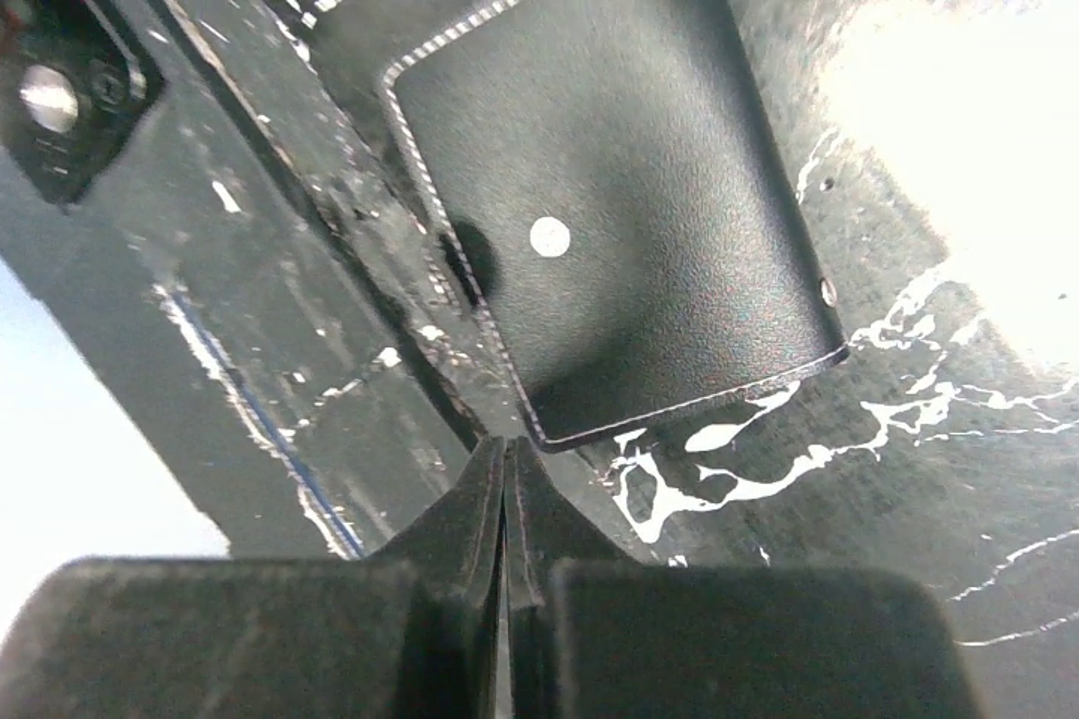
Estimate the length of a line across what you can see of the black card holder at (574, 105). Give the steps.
True size ≈ 7.4 cm
Edges: (461, 259), (773, 145)
Apparent size = √((773 − 461)² + (259 − 145)²) = 332 px
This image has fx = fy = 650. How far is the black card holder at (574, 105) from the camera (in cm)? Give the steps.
Depth = focal length × true size / apparent size = 650 × 7.4 / 332 = 14.5 cm
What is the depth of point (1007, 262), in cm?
14.2
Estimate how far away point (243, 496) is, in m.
0.245
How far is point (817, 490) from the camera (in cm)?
17.1
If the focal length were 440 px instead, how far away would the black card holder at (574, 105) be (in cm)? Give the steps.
Depth = focal length × true size / apparent size = 440 × 7.4 / 332 = 9.8 cm
